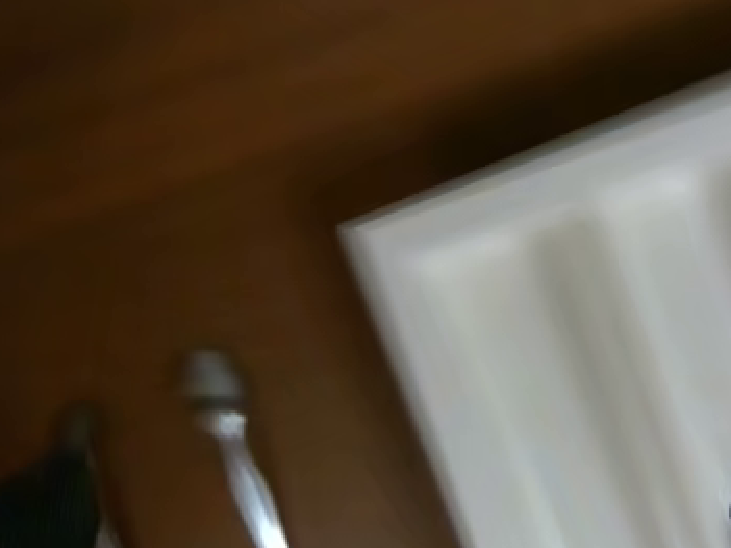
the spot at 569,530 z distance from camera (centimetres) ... 32.0
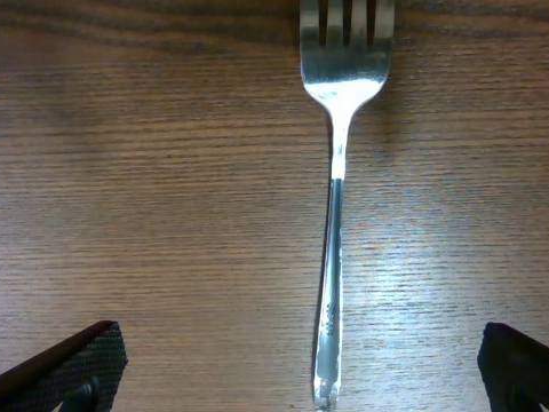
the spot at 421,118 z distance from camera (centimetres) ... 12.2
